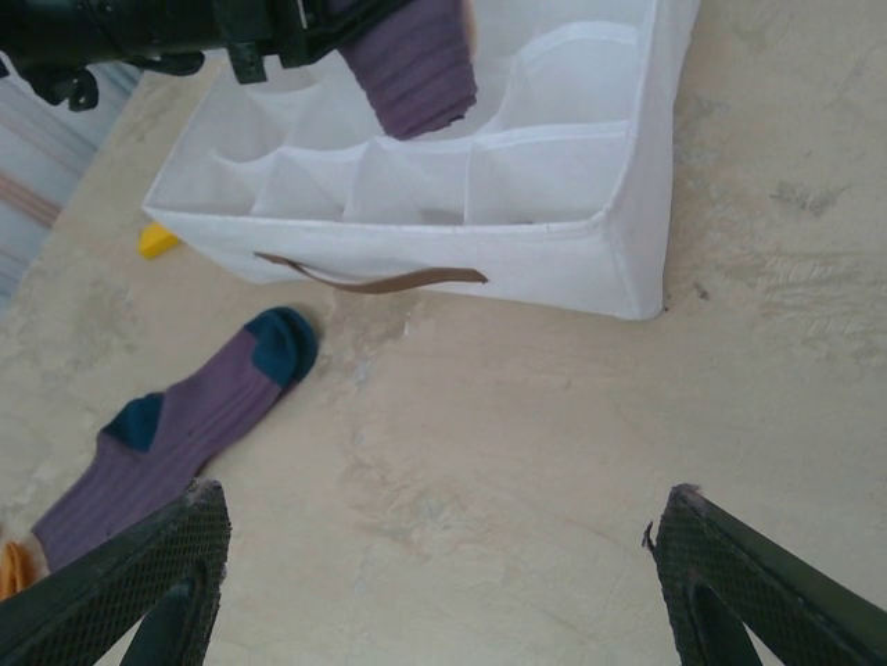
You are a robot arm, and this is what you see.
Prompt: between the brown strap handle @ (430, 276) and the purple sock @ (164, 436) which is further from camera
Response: the purple sock

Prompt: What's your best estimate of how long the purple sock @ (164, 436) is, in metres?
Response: 0.269 m

